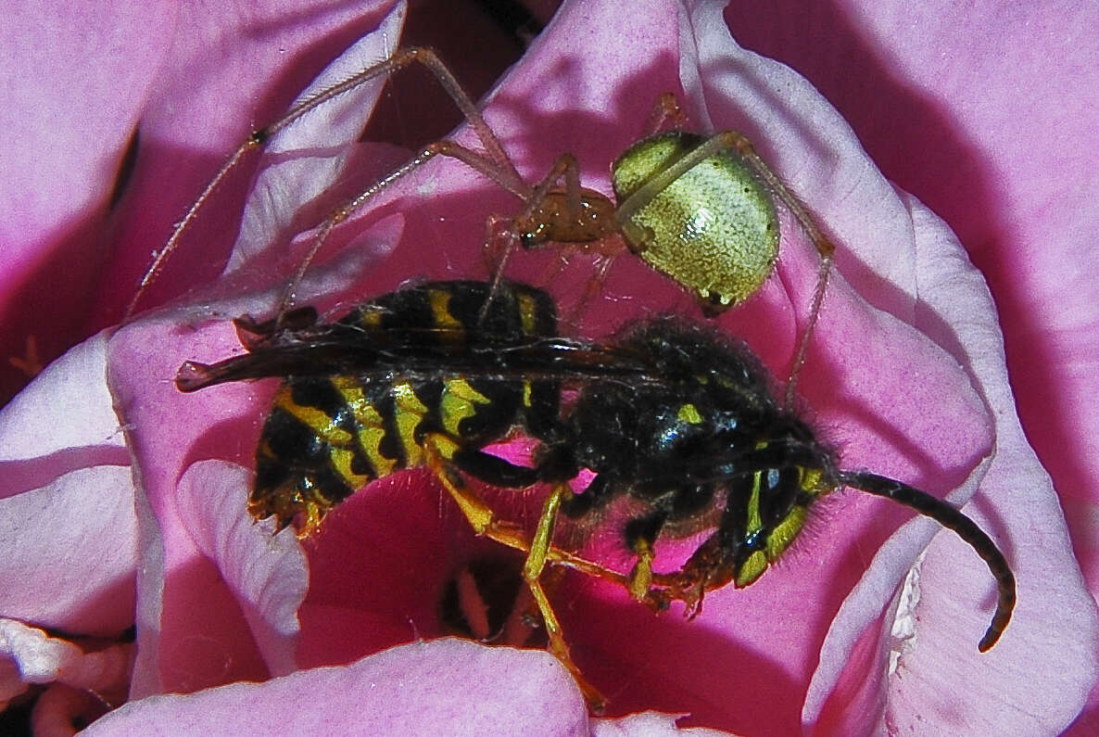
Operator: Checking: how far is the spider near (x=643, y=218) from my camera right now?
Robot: Looks like 6.0 cm.
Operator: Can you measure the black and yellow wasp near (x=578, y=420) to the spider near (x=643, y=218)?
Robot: Roughly 0.8 cm.
